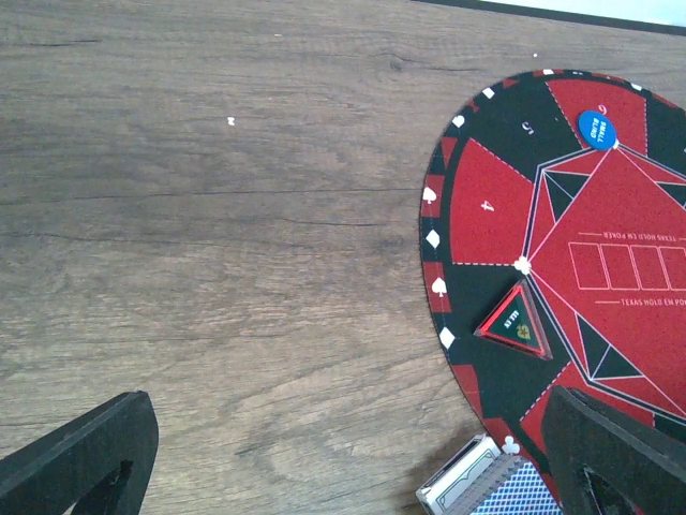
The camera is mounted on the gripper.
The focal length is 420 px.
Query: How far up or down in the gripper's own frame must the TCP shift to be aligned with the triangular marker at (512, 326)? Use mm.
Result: Down 125 millimetres
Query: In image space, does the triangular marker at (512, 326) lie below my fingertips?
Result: No
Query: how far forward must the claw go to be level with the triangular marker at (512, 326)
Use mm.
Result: Roughly 222 millimetres
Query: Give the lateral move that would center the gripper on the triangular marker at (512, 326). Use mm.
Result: Right 137 millimetres
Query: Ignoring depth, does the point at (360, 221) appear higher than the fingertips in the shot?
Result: Yes
